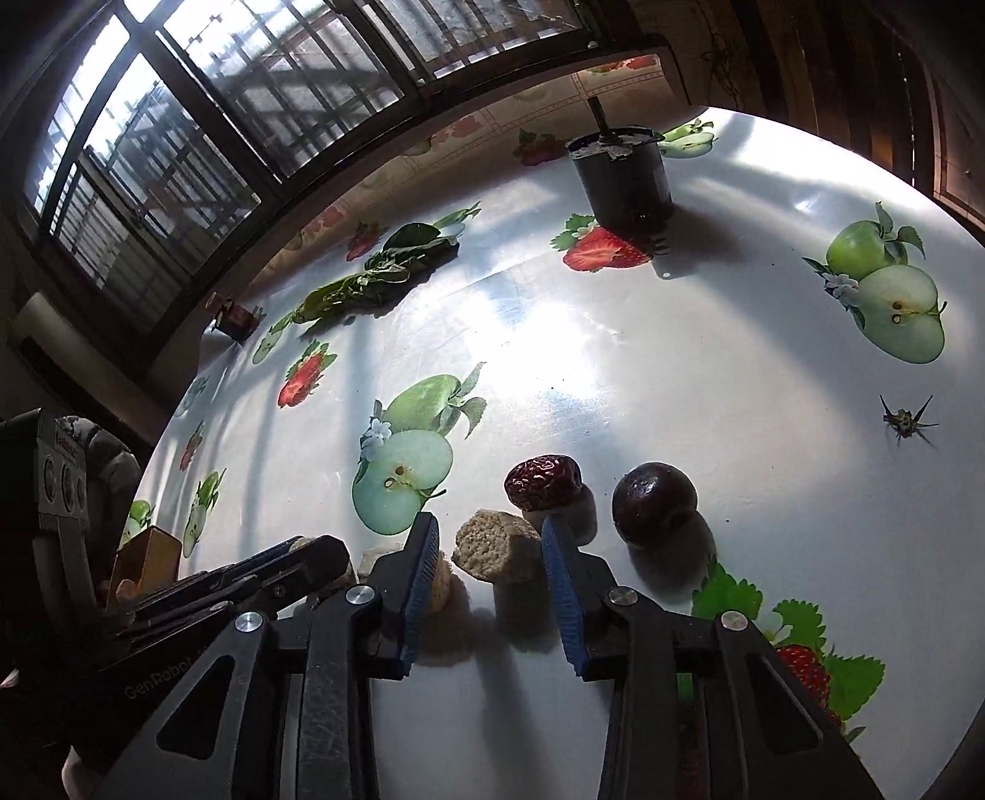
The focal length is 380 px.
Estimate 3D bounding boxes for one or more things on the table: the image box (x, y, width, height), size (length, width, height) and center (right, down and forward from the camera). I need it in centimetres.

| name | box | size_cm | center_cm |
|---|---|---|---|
| dark brown round fruit | [612, 462, 86, 85] | [2.5, 2.0, 2.2] | [4.9, 3.3, 10.5] |

